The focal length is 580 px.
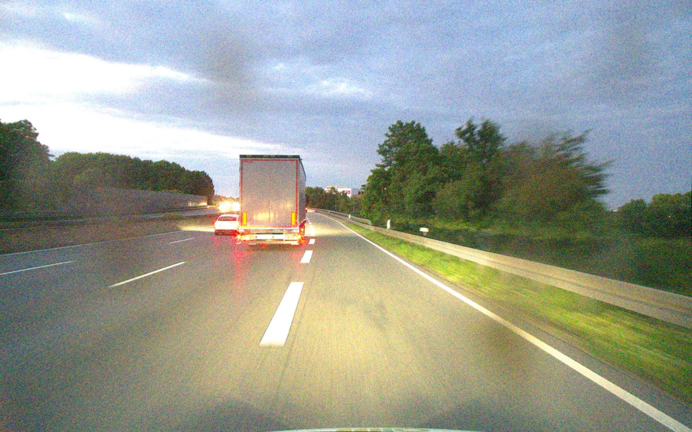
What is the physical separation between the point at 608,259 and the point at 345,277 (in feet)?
21.0

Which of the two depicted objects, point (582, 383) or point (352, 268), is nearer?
point (582, 383)

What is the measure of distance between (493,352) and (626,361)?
1.36 metres

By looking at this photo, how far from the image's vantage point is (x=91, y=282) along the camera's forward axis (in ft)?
43.5

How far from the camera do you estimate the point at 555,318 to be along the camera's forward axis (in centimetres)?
847

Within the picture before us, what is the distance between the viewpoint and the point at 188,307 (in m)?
9.54

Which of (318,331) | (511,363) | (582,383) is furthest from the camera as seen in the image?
(318,331)

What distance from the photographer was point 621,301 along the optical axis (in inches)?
280

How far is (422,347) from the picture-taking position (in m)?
6.71

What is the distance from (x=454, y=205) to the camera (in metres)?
31.6

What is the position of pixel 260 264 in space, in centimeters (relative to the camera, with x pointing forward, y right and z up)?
(1808, -283, -155)

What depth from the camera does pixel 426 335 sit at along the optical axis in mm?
7451

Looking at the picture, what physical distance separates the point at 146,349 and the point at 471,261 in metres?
10.6

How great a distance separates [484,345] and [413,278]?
736 cm

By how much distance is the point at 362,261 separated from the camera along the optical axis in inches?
766

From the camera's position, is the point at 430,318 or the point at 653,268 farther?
the point at 653,268

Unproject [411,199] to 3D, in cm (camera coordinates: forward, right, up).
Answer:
(4703, 485, 101)

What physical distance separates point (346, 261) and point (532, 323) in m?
11.3

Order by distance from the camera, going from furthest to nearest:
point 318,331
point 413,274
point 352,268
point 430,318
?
1. point 352,268
2. point 413,274
3. point 430,318
4. point 318,331

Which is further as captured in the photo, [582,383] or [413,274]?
[413,274]

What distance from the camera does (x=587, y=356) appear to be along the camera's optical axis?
6382 mm

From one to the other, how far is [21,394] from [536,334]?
5.82 metres

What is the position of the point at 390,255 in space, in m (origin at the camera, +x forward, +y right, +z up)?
(22.72, 1.53, -1.58)
